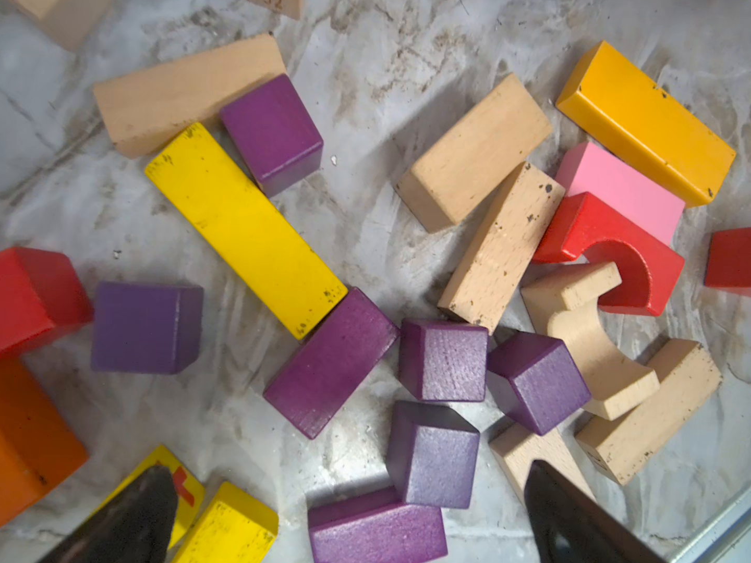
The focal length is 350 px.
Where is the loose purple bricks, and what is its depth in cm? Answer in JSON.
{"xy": [444, 360], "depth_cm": 14.1}
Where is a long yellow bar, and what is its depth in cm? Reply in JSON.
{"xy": [243, 228], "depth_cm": 14.0}
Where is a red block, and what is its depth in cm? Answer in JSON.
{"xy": [2, 304], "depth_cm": 11.8}
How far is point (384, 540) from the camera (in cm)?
15.0
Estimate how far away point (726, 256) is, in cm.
18.5
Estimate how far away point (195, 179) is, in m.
0.137
